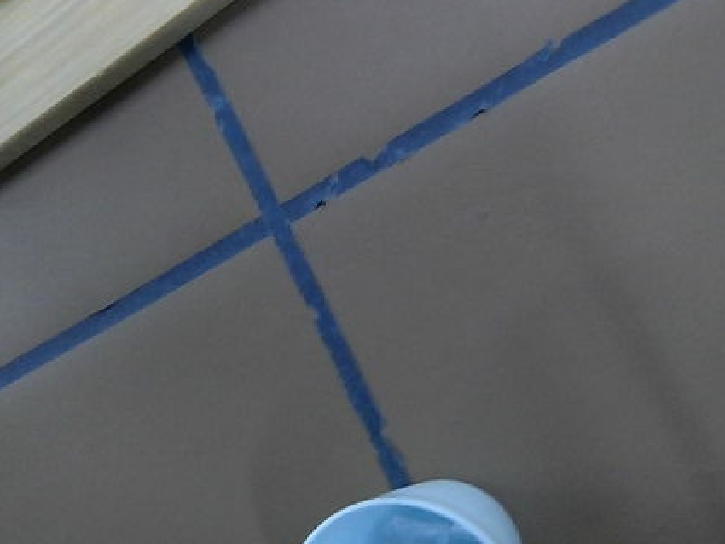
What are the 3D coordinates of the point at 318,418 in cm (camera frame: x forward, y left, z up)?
(33.3, 1.9, -6.2)

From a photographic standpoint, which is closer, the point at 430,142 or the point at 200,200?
the point at 430,142

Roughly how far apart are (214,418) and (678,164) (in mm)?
216

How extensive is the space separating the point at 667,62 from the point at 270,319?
18.8 cm

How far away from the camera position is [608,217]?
30.3 centimetres

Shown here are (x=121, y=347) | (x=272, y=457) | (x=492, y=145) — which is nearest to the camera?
(x=492, y=145)

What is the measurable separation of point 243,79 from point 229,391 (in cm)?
13.9

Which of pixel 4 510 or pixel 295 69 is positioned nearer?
pixel 295 69

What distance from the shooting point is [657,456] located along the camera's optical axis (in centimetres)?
29.4

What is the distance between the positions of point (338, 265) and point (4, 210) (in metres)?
0.177

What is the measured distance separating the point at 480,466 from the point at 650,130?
0.473 ft

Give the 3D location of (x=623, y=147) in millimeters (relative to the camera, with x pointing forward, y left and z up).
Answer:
(303, -99, 47)

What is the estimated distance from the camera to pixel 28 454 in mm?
375

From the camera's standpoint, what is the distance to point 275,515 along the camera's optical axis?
0.337m

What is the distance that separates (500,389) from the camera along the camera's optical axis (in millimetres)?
312

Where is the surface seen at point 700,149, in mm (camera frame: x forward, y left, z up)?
(295, -124, 45)

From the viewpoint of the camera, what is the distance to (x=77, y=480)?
0.366 m

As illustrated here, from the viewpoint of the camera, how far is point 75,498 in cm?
36.6

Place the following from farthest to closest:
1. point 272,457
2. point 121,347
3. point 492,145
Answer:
point 121,347
point 272,457
point 492,145

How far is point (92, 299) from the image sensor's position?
1.207 ft

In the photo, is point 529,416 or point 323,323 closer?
point 529,416

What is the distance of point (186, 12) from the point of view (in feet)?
1.133

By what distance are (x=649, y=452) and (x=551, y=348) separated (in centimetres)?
5.1
